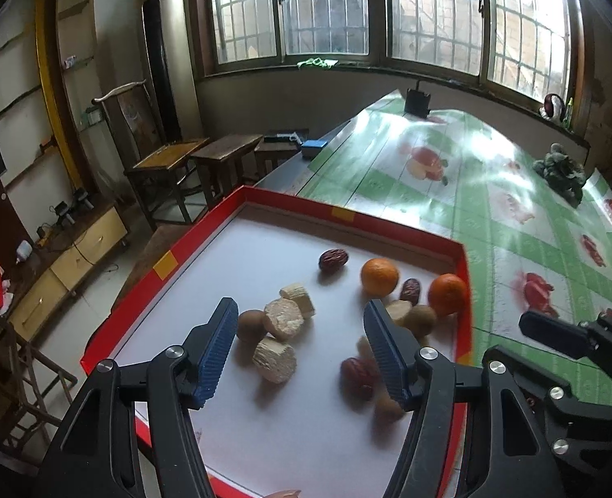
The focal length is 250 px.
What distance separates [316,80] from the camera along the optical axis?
49.32 inches

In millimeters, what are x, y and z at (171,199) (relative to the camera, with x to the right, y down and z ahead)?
(-1011, -371, 1678)

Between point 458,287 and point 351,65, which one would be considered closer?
point 458,287

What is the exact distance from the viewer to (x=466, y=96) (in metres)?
0.943

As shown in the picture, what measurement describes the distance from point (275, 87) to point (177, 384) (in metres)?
1.699

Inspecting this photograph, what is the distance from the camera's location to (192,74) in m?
1.386

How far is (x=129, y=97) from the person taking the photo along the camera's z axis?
1048 mm

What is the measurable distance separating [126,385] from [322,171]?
339 mm

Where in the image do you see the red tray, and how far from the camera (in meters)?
[463,263], 0.212 meters

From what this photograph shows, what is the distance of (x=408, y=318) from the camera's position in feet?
0.548

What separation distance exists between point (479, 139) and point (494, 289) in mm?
432

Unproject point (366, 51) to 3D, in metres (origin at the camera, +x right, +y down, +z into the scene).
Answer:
(0.382, -1.202, 1.166)

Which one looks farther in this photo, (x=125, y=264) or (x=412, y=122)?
(x=125, y=264)

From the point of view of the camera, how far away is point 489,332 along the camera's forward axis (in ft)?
0.591

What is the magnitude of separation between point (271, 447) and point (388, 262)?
166mm

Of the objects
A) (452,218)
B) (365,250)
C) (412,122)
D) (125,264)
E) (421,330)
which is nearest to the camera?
(421,330)

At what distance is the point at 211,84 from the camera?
4.892ft

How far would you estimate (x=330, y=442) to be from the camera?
0.413 ft
